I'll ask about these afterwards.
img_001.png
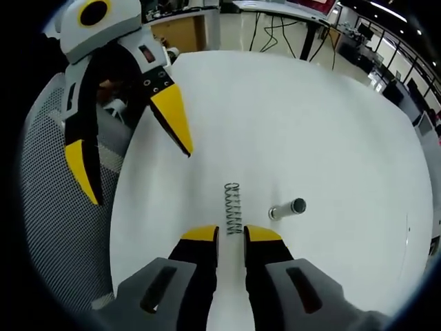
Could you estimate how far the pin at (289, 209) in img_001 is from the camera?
9.5 centimeters
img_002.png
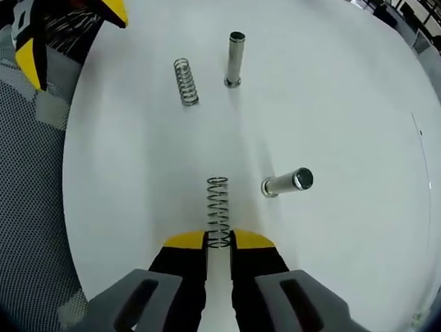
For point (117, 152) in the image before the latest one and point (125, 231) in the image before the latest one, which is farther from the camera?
Point (117, 152) in the image before the latest one
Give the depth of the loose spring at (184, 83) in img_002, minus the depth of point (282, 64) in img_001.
-12.7 centimeters
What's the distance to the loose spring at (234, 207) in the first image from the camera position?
14.5 centimeters
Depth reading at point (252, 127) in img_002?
14.9 centimeters
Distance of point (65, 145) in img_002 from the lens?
14.3 centimeters
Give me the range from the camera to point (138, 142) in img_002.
14.3 centimeters
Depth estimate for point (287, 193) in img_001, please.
15.1 centimeters
